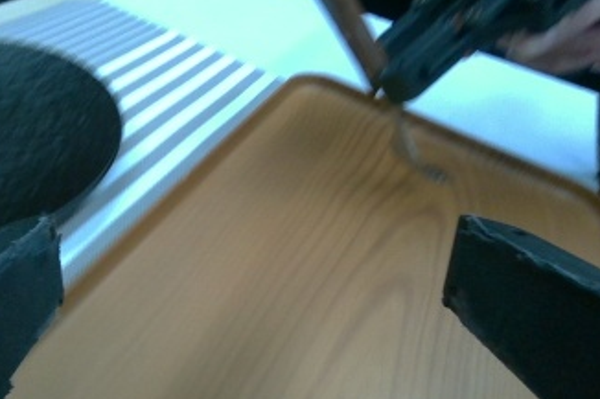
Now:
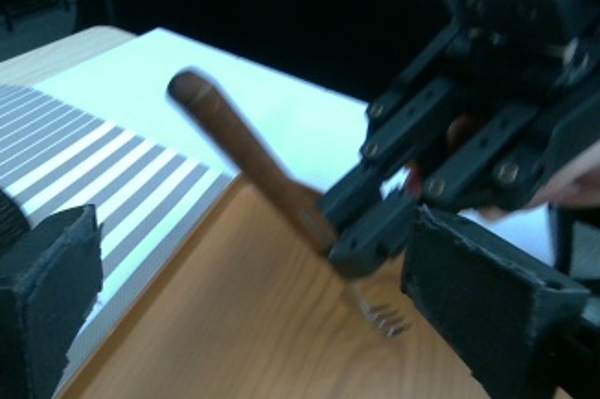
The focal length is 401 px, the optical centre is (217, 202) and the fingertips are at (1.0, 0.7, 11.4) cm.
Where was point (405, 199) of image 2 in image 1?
[447, 25]
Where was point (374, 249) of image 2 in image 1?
[419, 67]
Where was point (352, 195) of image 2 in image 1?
[404, 32]
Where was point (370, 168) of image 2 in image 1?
[420, 10]
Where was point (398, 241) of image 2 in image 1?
[437, 63]
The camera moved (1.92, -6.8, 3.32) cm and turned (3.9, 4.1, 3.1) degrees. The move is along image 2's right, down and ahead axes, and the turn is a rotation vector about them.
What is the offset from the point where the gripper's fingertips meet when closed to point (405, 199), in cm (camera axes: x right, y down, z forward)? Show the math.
Same point in image 1: (447, 25)
Lens distortion: small
Without the rotation = (447, 25) rotated by (-3.9, -4.1, -3.1) degrees = (396, 52)
Disparity in y = 52 - 199 = -147 px
Pixels from centre = 52 - 202 = -150 px
Depth = (focal length * move down - pixels from centre * move ahead) / disparity = (401 * (-6.8) - (-150) * 3.32) / (-147) = (-2726.8 - (-498)) / (-147) = -2228.8 / (-147) = 15.2 cm
Right of the camera = (x - centre x) * depth / focal length = (405 - 217) * 15.2 / 401 = 7.1 cm
Down from the camera = (y - centre y) * depth / focal length = (199 - 202) * 15.2 / 401 = -0.1 cm
From the fingertips = (right, down, depth) - fingertips = (7.1, -0.1, 15.2) - (1.0, 0.7, 11.4) = (6.1, -0.8, 3.8) cm
Between the fingers? no
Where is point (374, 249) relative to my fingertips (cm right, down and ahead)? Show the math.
Same point in image 1: (419, 67)
Lens distortion: small
Without the rotation = (419, 67) rotated by (-3.9, -4.1, -3.1) degrees = (374, 91)
Disparity in y = 91 - 249 = -158 px
Pixels from centre = 91 - 202 = -111 px
Depth = (focal length * move down - pixels from centre * move ahead) / disparity = (401 * (-6.8) - (-111) * 3.32) / (-158) = (-2726.8 - (-368.52)) / (-158) = -2358.28 / (-158) = 14.9 cm
Right of the camera = (x - centre x) * depth / focal length = (374 - 217) * 14.9 / 401 = 5.8 cm
Down from the camera = (y - centre y) * depth / focal length = (249 - 202) * 14.9 / 401 = 1.7 cm
From the fingertips = (right, down, depth) - fingertips = (5.8, 1.7, 14.9) - (1.0, 0.7, 11.4) = (4.8, 1.0, 3.5) cm
Between the fingers? no
